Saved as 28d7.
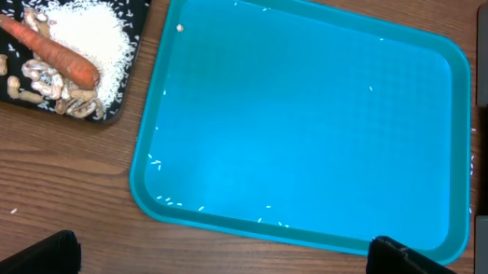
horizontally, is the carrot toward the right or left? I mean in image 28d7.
left
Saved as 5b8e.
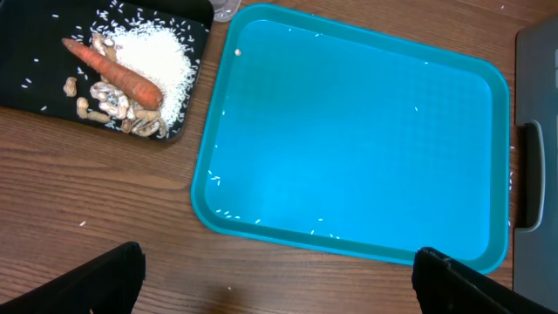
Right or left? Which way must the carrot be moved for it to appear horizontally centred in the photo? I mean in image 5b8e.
right
